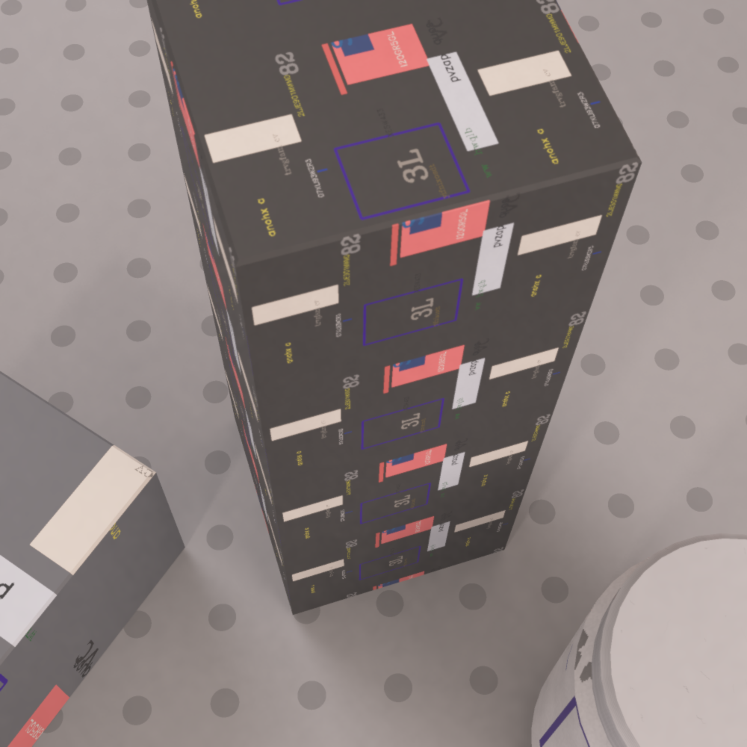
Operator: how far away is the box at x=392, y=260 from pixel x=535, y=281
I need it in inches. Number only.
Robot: 1.5
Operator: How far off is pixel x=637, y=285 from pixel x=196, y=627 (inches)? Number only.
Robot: 8.0
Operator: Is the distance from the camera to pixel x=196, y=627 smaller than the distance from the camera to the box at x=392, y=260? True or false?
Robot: false
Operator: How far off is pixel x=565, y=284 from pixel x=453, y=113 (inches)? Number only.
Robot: 1.8
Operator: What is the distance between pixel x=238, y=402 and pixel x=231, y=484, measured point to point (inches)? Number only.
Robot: 2.8
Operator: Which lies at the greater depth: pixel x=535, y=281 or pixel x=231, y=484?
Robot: pixel x=231, y=484
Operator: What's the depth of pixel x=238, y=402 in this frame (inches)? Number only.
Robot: 13.1
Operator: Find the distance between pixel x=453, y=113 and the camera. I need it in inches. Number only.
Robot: 8.1
